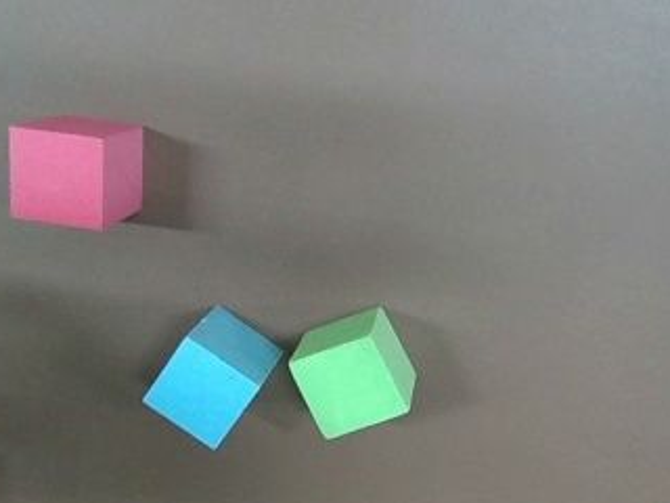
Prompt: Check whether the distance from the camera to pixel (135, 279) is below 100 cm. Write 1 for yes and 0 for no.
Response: 1

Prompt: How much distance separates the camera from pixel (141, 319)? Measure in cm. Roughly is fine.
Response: 61 cm

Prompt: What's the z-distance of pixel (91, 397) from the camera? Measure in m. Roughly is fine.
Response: 0.64 m

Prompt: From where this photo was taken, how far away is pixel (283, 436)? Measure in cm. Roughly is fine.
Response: 62 cm

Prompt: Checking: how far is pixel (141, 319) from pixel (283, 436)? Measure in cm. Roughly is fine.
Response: 13 cm

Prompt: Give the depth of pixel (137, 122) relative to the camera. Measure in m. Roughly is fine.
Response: 0.57 m

